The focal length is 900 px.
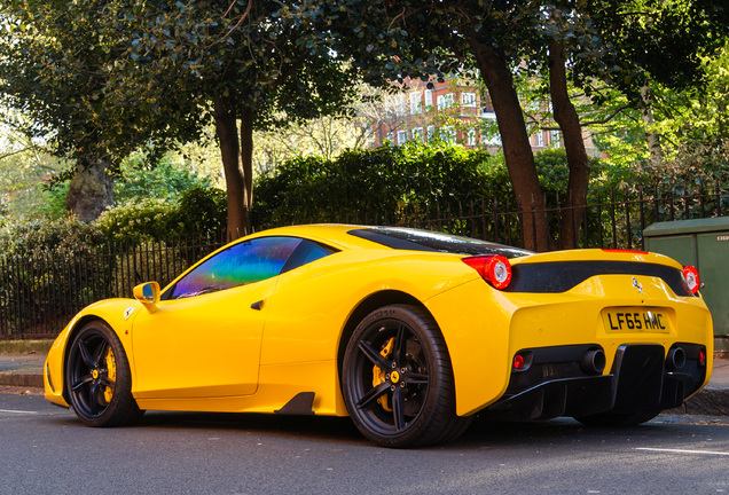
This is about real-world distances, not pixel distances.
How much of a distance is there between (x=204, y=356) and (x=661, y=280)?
9.64ft

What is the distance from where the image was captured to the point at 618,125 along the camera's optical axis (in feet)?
107

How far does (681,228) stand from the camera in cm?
895

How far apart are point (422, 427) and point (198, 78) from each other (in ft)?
24.3

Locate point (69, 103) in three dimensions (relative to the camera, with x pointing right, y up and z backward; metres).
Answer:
(-4.43, 2.16, -13.55)

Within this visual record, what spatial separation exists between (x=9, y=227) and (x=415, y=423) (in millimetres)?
16739

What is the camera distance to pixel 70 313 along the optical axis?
661 inches

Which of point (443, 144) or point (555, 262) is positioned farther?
point (443, 144)

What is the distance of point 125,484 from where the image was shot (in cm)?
433

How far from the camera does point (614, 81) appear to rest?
1228cm

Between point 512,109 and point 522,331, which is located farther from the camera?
point 512,109

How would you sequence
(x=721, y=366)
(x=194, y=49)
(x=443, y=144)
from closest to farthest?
(x=721, y=366) < (x=194, y=49) < (x=443, y=144)

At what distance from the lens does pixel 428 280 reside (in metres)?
4.84

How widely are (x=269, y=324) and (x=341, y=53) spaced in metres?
5.90

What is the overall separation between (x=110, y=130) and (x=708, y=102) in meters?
20.4

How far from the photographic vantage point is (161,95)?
11180mm

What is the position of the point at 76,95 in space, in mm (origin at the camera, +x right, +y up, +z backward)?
(-4531, 2387, -14203)

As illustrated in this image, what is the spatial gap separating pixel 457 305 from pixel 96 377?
3.35m

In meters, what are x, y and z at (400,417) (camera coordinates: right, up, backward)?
(0.20, -0.93, -4.92)

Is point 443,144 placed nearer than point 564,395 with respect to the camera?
No

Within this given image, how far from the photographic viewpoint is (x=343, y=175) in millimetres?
15195

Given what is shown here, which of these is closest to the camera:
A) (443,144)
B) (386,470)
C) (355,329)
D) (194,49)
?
(386,470)

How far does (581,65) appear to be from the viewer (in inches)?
545
